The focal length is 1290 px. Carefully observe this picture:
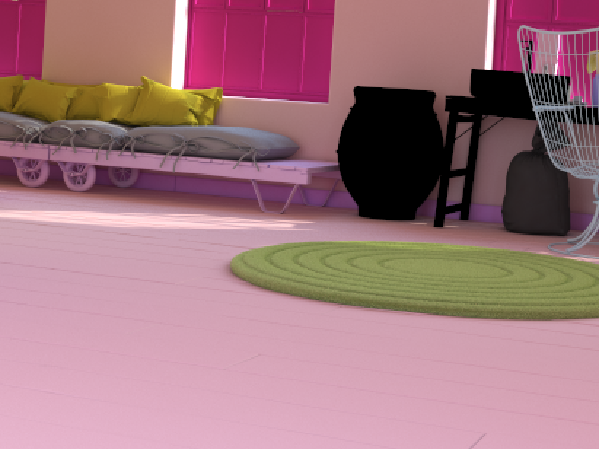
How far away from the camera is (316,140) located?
8.94m

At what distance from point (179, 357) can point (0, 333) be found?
2.01 feet

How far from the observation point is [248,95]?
934 centimetres

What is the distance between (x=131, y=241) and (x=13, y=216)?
3.50 feet

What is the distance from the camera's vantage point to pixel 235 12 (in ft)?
30.6

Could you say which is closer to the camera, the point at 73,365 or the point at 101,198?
the point at 73,365

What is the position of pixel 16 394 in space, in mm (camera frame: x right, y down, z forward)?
(-712, 425, 3352)

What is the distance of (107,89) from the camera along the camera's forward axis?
29.6 ft

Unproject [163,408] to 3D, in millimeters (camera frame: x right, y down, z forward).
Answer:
(-337, 457, 3297)

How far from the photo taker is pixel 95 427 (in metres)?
3.09

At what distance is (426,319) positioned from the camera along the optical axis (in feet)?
15.5

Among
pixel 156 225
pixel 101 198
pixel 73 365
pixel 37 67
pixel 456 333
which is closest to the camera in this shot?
pixel 73 365

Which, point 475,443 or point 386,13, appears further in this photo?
point 386,13

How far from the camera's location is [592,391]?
3.73 m

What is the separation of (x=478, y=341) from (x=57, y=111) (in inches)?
214

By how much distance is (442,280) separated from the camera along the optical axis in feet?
17.7

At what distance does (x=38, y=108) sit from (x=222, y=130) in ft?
5.09

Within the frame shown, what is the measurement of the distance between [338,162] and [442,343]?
161 inches

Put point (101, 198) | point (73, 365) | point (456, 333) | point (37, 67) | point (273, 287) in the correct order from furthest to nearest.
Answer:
point (37, 67) → point (101, 198) → point (273, 287) → point (456, 333) → point (73, 365)

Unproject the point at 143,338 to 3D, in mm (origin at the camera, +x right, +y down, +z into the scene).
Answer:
(-485, 354, 4112)

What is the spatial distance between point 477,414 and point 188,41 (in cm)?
649

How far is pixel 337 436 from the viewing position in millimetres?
3117
